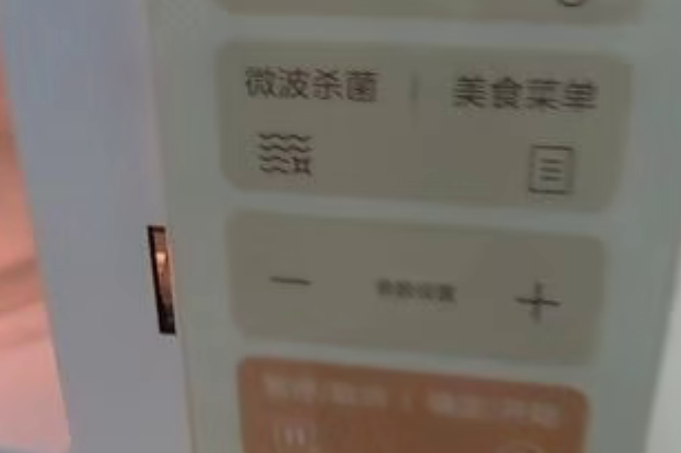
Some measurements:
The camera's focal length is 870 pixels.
The longest visible dimension of the button near 467,292 is 5.9 cm.
Relative to the camera, the button near 467,292 sits at a depth of 13.7 cm.
